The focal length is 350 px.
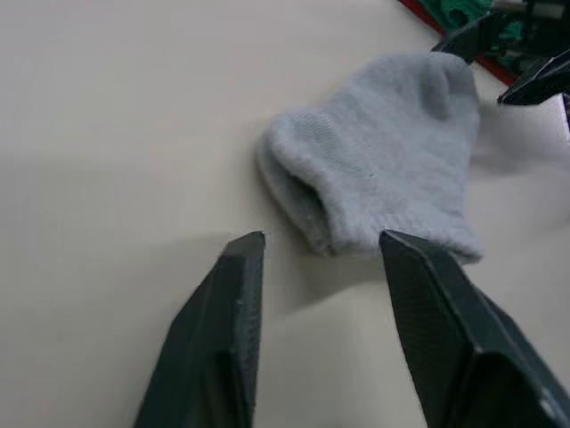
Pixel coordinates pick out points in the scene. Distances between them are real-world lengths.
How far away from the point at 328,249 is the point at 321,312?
0.071 ft

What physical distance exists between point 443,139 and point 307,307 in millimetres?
128

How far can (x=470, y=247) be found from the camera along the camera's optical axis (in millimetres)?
126

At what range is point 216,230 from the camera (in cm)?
10.7

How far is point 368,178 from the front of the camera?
5.17 inches

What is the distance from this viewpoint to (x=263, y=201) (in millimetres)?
121

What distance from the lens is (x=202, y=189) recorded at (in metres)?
0.11

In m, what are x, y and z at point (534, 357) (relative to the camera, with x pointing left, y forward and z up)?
(-0.040, 0.055, -0.023)

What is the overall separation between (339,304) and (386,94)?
0.385ft

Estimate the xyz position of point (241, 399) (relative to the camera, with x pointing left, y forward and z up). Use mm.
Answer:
(7, 61, -33)

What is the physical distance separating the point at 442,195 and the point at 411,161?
21 mm

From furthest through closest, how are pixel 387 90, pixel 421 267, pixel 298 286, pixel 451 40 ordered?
1. pixel 451 40
2. pixel 387 90
3. pixel 298 286
4. pixel 421 267

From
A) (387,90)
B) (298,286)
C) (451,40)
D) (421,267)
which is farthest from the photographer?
(451,40)

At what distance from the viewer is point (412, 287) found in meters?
0.07

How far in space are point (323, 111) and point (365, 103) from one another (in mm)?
26

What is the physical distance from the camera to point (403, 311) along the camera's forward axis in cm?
7.9

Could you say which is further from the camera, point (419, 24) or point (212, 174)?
point (419, 24)

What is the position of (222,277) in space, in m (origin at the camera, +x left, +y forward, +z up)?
(0.012, 0.069, -0.012)

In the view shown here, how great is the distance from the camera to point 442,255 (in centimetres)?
7.2

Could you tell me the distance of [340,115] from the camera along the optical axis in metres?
0.15

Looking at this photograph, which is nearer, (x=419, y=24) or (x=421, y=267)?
(x=421, y=267)
